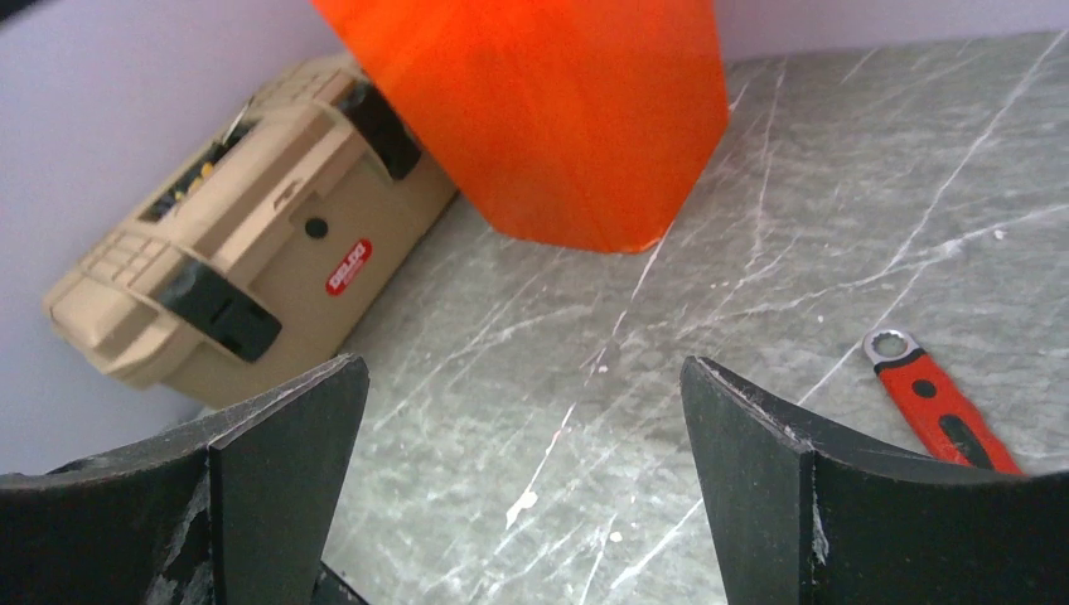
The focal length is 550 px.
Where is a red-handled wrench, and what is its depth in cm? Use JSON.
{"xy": [944, 419], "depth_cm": 32.9}
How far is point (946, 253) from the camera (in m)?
0.41
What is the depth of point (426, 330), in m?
0.61
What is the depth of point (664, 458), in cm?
40.6
